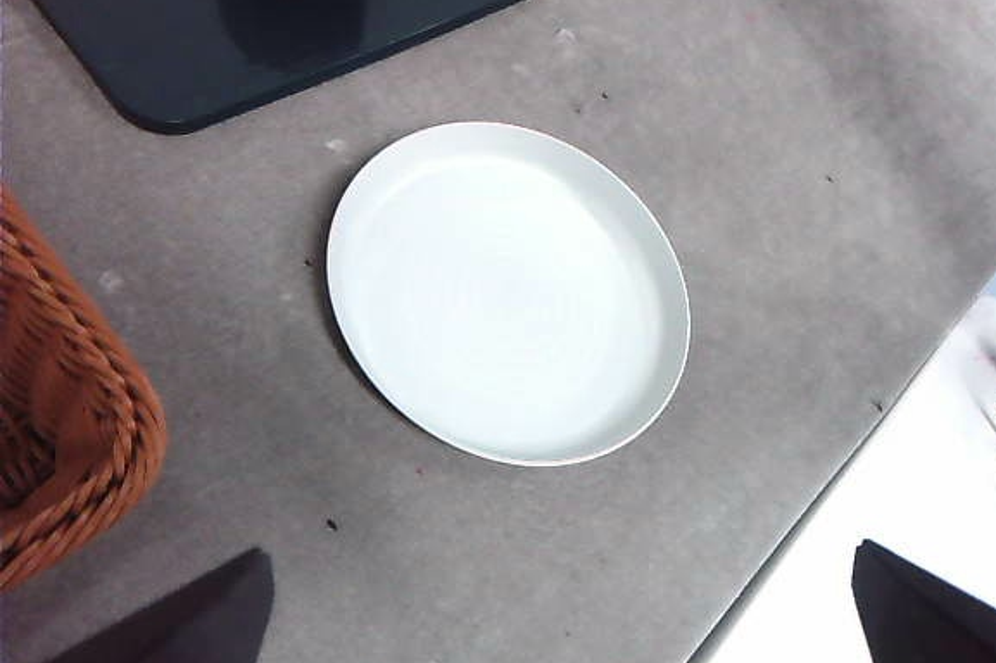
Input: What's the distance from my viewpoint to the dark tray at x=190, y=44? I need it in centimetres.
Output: 37.8 cm.
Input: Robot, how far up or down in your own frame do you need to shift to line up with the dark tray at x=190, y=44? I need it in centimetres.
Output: Up 8.8 cm.
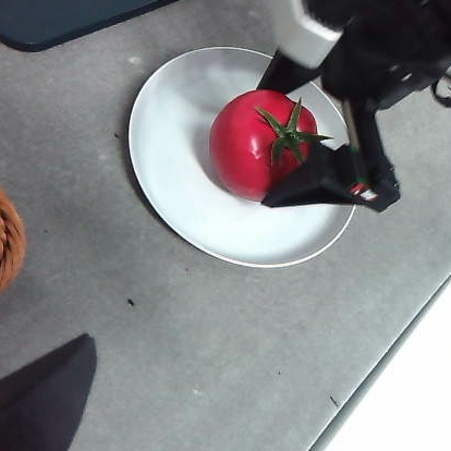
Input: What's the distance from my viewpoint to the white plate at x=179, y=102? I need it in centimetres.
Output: 38.8 cm.
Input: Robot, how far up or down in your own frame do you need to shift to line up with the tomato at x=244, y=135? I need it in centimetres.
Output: Up 1.3 cm.
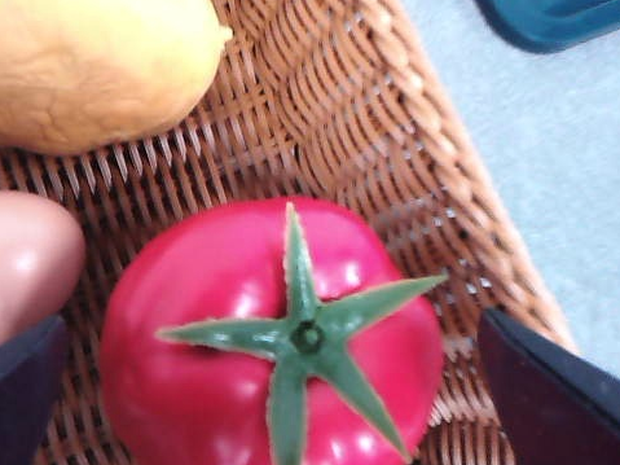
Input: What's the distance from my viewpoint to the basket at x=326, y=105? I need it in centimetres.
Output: 19.1 cm.
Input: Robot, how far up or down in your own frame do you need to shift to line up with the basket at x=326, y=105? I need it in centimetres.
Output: Up 2.9 cm.
